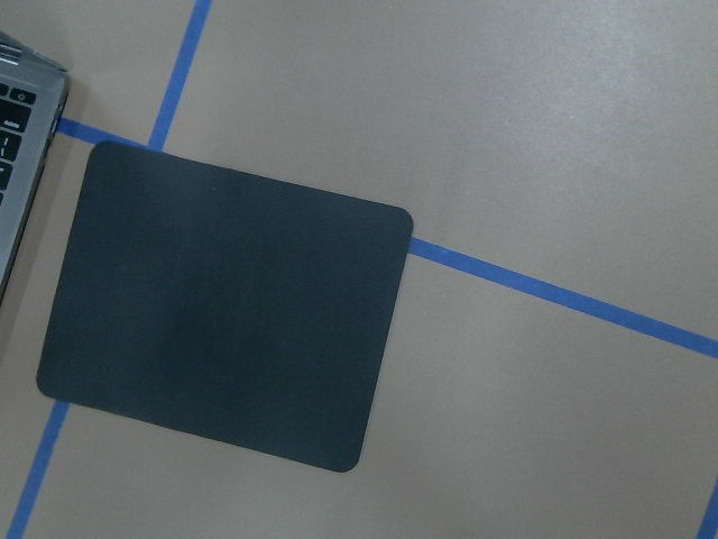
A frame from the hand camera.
**What is the distance between the camera and pixel <209, 137>, in centimeters? A rough figure will do.**
32cm

**What is the distance between the camera and pixel <34, 293>, in centimeters? A rough figure will do.**
33cm

**What is the distance between the camera and pixel <281, 350>, in centimeters? A rough figure will do.**
32cm

**What is the distance between the camera and pixel <583, 394>, in centimeters? A rough figure will do.**
31cm

**What is the distance between the camera and pixel <404, 102>, in centimeters? A rough figure will do.**
32cm

**What is the distance between the camera and pixel <48, 46>, in centimeters? A rough figure will do.**
33cm

**How far is pixel <444, 365> from where the picture was taken, in centimeters? A rough figure will do.**
32cm

